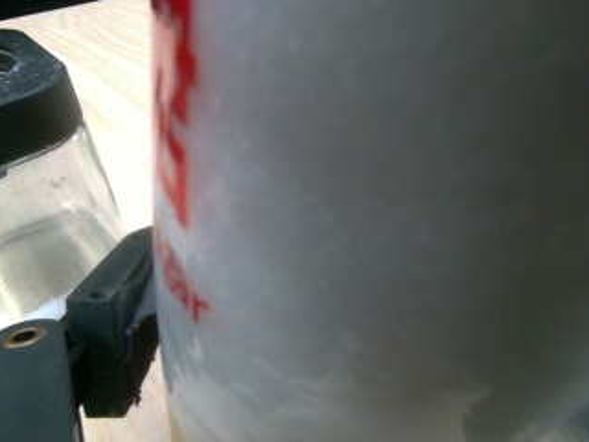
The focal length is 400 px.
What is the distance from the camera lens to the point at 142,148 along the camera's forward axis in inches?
9.13

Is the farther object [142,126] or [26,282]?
[142,126]

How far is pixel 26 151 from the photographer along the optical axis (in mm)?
100

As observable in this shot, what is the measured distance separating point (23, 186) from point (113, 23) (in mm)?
386

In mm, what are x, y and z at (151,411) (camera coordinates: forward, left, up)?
(119, 44, -58)

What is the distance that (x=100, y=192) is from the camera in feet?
0.429

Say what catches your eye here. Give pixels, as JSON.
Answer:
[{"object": "pouch", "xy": [411, 221]}]

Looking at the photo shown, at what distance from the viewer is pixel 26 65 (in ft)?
0.358

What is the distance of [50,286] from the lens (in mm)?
129

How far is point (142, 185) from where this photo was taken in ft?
0.675

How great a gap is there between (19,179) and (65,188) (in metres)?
0.014

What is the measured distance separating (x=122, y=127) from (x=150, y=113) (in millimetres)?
23

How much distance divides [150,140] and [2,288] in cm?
13.7

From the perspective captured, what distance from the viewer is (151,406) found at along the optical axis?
0.396 ft

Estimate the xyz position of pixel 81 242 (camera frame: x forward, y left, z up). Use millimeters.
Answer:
(133, 73, -7)

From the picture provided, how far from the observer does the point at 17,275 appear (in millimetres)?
123

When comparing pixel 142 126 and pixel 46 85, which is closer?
pixel 46 85
